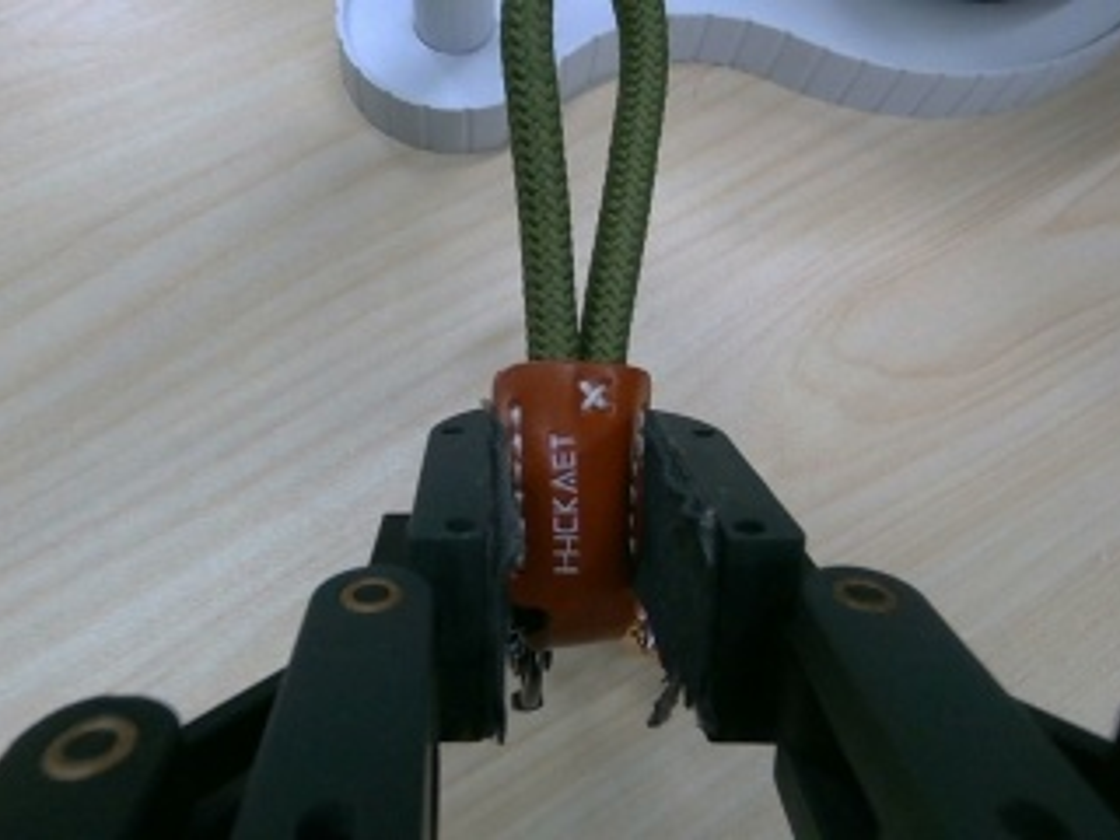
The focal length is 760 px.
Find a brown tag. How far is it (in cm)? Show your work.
Position in the image: (568, 404)
Edges: (572, 362), (572, 642)
Size in pixels = 642 - 362 = 280 px
True size ~ 3.4 cm
Distance = focal length * true size / size in pixels = 760 * 3.4 / 280 = 9.2 cm
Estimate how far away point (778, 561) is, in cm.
6.9
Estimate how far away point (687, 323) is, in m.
0.18
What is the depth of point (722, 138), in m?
0.20
